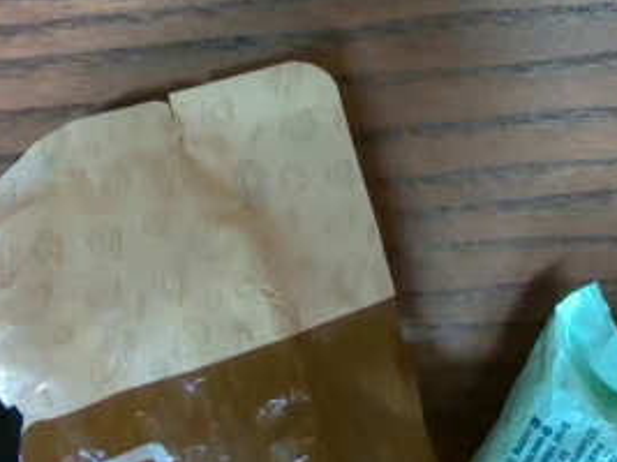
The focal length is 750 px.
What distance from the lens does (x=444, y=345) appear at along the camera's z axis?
15.1cm

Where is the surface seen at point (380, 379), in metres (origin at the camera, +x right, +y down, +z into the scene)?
(0.012, 0.025, 0.127)

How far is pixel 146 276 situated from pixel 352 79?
2.00 inches

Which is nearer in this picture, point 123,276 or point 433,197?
point 123,276

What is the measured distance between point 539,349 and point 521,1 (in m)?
0.062

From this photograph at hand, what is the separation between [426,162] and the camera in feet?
0.462

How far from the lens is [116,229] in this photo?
0.122m

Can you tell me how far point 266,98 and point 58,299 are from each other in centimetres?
4.5

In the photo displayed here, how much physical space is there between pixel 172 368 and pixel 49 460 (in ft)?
0.076

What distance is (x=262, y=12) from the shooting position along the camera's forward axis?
0.451ft

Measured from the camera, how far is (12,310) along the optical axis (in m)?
0.123

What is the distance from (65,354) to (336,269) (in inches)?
1.71

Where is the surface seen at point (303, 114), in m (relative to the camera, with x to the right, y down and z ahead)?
(-0.001, -0.020, 0.129)

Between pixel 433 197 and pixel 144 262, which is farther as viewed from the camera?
pixel 433 197

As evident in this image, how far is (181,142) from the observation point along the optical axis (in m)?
0.128

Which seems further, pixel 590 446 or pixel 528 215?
pixel 528 215

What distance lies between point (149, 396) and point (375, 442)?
3.7cm

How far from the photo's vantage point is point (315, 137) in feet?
0.425

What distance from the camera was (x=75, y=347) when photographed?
0.401ft

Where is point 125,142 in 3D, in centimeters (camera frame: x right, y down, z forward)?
(-2.9, -1.5, 12.7)

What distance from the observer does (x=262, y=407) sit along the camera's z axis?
0.403 ft
